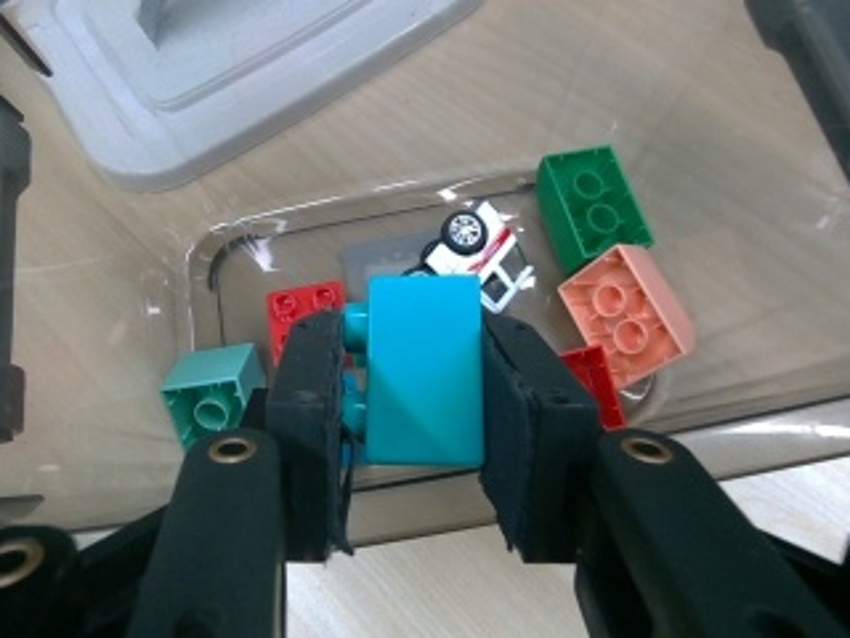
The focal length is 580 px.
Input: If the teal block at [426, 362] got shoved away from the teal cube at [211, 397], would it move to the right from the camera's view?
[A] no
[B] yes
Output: B
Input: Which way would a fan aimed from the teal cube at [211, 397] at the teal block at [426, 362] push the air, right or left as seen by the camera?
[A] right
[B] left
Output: A
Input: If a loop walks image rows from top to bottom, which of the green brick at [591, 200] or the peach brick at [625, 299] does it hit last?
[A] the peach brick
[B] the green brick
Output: A
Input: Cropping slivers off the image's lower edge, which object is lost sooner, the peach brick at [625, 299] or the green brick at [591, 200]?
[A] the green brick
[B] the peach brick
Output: B
